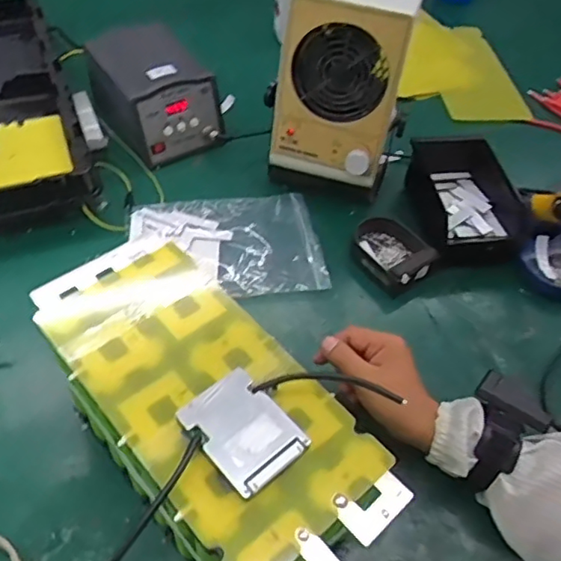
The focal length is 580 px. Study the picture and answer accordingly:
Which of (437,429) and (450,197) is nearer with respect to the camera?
(437,429)

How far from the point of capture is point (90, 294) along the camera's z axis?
1.594 ft

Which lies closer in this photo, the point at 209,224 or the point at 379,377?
the point at 379,377

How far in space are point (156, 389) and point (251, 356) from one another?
0.077 m

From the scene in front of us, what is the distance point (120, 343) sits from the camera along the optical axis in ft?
1.502

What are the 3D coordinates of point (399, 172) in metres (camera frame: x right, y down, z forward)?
(0.165, -0.150, 0.806)

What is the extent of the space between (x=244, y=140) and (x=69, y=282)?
39.6cm

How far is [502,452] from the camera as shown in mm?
514

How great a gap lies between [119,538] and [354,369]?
252 mm

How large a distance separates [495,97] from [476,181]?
0.301 meters

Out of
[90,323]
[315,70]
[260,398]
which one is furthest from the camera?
[315,70]

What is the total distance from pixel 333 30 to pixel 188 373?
1.339 ft

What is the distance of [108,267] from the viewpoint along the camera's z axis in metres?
0.506

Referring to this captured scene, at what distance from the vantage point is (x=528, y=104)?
3.175 feet

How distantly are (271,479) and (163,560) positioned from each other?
0.544ft

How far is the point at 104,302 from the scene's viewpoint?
0.482 meters

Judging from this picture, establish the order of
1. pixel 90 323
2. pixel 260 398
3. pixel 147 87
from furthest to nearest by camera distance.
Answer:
1. pixel 147 87
2. pixel 90 323
3. pixel 260 398

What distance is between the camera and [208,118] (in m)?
0.801

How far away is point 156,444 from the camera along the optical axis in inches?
16.00

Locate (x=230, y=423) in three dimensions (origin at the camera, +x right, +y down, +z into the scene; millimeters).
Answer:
(-35, 101, 410)

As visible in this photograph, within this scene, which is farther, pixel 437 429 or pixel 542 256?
pixel 542 256

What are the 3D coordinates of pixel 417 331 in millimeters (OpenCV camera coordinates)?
(152, 57, 645)

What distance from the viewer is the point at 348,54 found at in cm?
63.8
